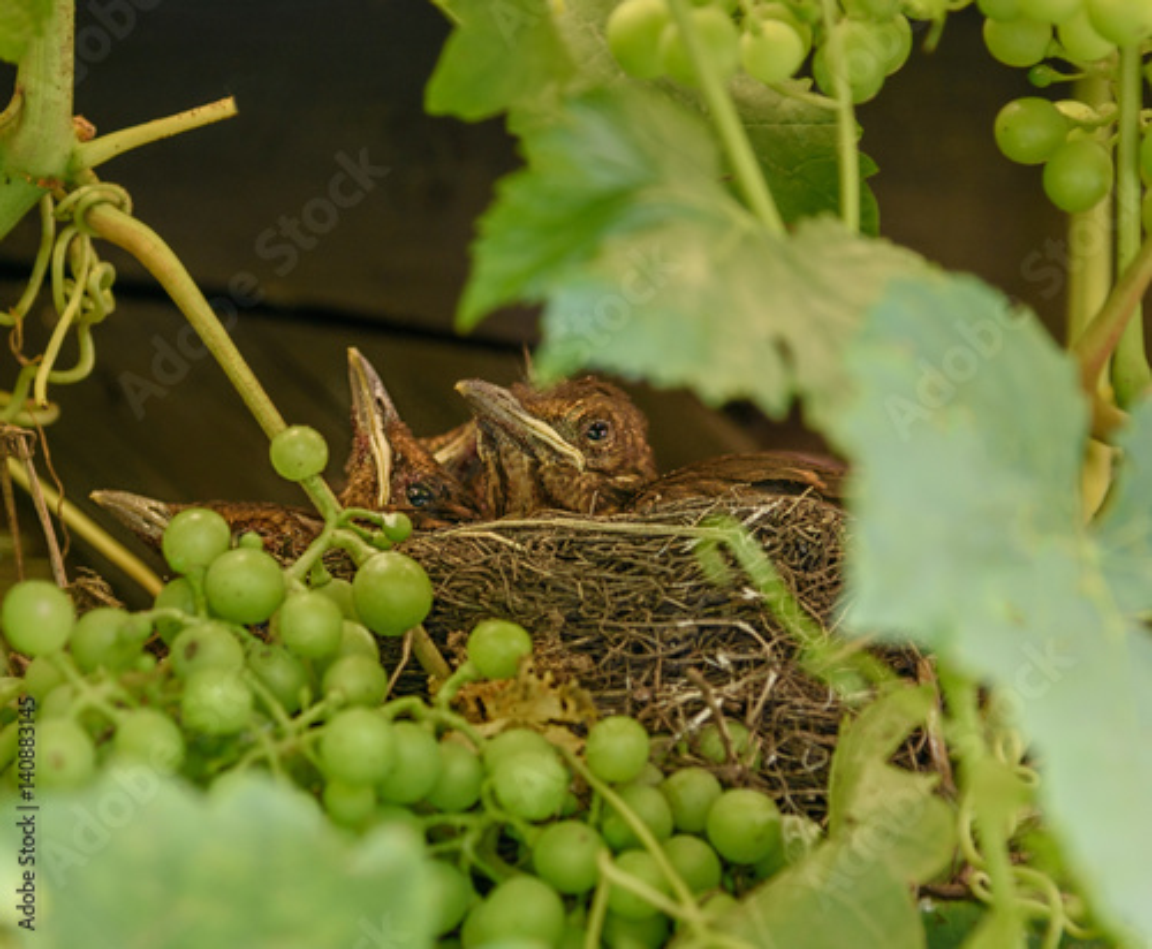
[INFO] depth to the single green grape near (392, 593) (metres): 0.39
[INFO] spatial distance the single green grape near (392, 593) to the bird nest near (667, 625) (metres): 0.12
[INFO] the spot at pixel (809, 788) camera distance (metres): 0.45
[INFO] distance camera to the spot at pixel (561, 330) (metres): 0.30
[INFO] measured depth of the bird nest (metres): 0.50
